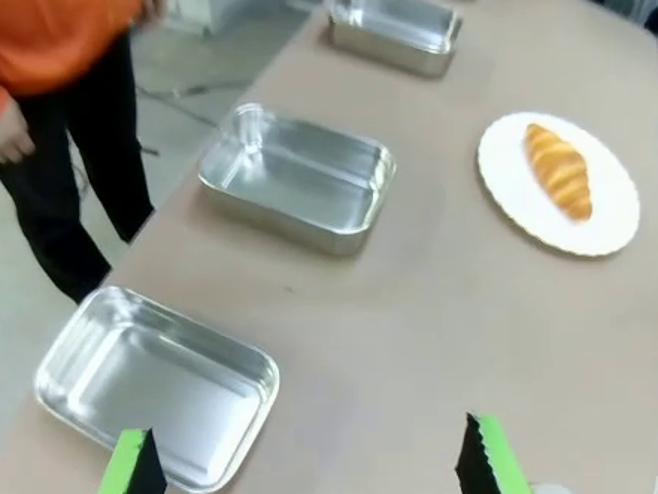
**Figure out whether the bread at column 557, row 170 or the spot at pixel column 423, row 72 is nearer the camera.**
bread at column 557, row 170

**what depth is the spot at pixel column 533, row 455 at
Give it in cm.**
45.0

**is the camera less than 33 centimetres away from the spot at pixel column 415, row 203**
No.

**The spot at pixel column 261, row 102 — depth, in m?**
0.670

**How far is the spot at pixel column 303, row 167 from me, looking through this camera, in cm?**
59.6

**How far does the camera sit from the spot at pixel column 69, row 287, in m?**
1.257

